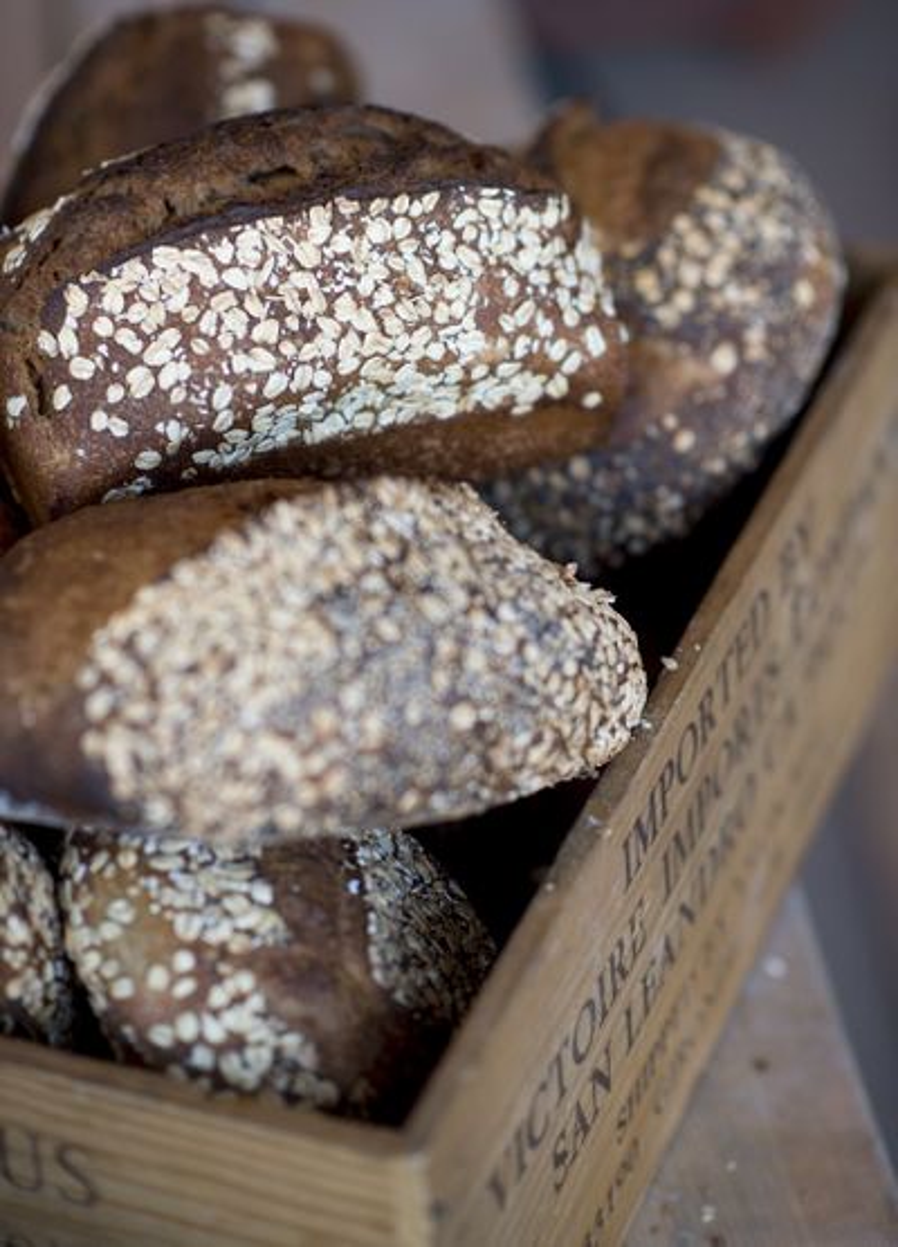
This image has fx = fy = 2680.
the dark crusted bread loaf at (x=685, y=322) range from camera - 0.786 m
